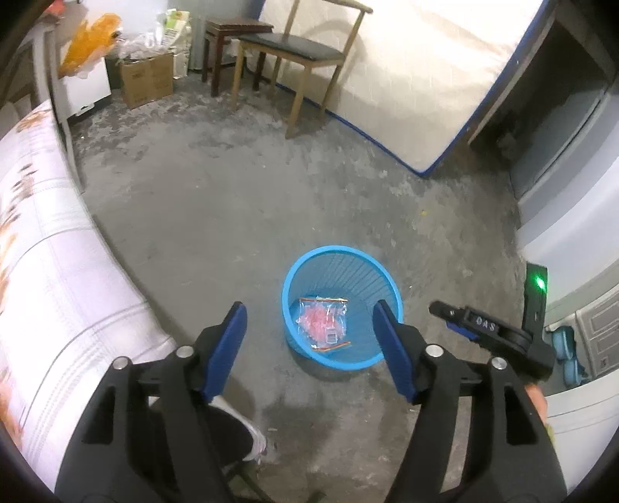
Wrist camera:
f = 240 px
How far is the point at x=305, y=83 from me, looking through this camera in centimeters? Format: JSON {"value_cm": 77.6}
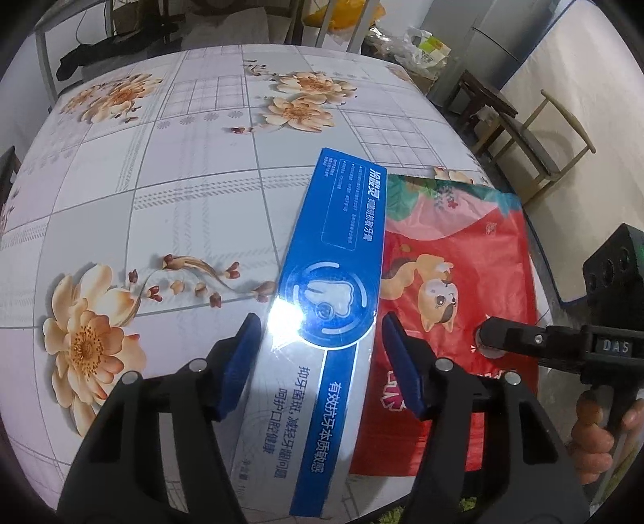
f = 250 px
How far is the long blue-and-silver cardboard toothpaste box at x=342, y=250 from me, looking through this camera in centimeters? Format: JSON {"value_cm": 14.7}
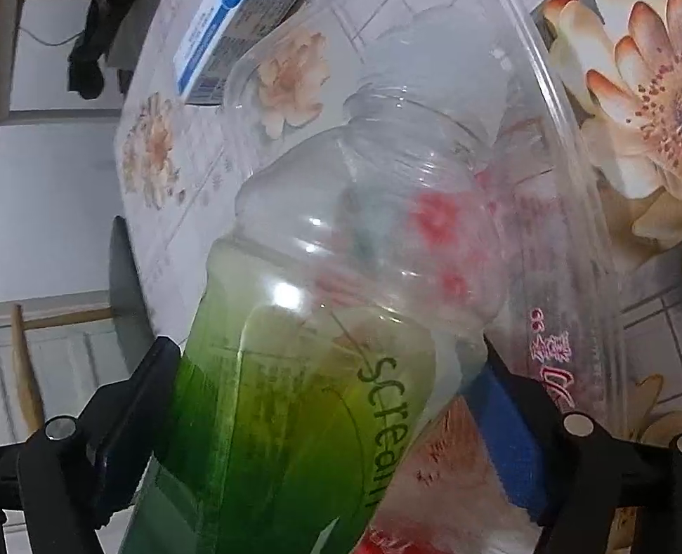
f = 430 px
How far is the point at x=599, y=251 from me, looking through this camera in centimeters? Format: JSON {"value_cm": 12.1}
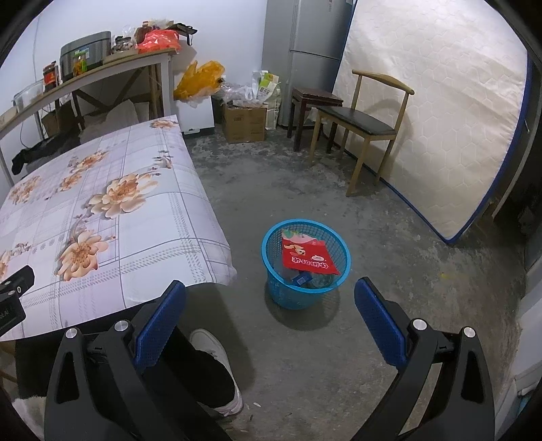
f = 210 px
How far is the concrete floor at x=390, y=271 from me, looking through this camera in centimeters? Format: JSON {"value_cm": 79.3}
